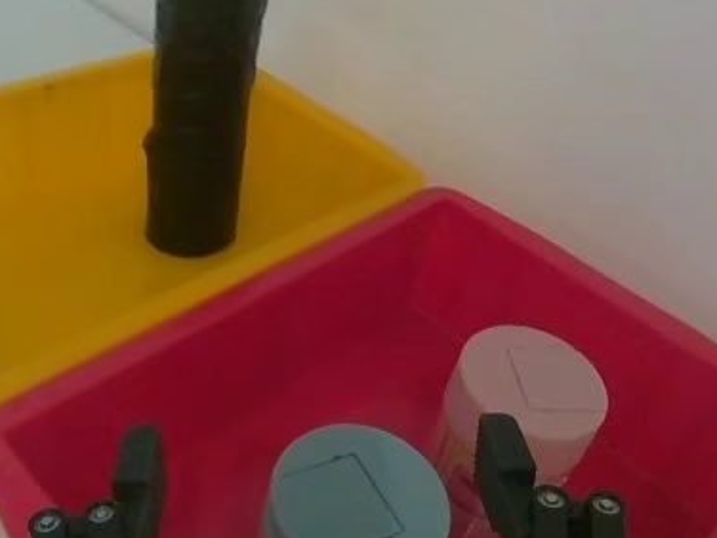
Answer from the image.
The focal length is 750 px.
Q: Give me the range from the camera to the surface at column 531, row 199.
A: 36.8 centimetres
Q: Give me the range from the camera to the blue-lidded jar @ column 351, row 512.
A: 17.5 centimetres
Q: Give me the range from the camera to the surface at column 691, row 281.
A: 32.6 centimetres
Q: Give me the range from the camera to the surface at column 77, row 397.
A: 21.5 centimetres
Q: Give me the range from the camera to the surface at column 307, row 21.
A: 43.3 centimetres
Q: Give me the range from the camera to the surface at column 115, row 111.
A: 37.8 centimetres
